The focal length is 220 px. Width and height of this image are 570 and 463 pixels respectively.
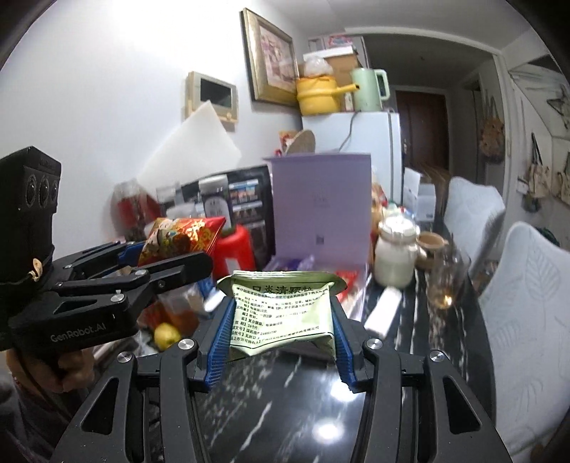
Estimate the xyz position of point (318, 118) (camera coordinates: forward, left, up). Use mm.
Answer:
(983, -194, 637)

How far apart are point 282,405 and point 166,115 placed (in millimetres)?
682

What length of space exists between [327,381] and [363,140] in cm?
102.6

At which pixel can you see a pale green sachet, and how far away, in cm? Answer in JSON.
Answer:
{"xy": [280, 305], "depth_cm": 10.3}

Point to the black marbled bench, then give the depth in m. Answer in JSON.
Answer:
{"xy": [434, 329], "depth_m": 0.318}

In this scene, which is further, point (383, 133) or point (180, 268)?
point (383, 133)

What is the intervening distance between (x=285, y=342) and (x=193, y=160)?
1.924 ft

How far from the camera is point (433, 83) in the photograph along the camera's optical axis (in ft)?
6.74

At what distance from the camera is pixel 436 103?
2.38 meters

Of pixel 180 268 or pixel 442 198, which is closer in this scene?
pixel 180 268

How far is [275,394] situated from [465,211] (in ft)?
2.69

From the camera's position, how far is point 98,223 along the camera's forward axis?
1.162 feet

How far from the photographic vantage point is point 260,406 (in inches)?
9.94

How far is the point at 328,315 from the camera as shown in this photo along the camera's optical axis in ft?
0.32

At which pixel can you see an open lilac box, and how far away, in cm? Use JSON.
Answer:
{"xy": [321, 203], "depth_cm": 46.0}

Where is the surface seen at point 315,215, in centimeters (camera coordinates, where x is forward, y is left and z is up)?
(47.4, -7.5, 6.0)

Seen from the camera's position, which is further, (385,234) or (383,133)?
(383,133)

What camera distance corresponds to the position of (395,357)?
0.200 ft

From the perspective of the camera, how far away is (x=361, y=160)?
396mm

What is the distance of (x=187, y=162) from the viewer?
20.91 inches
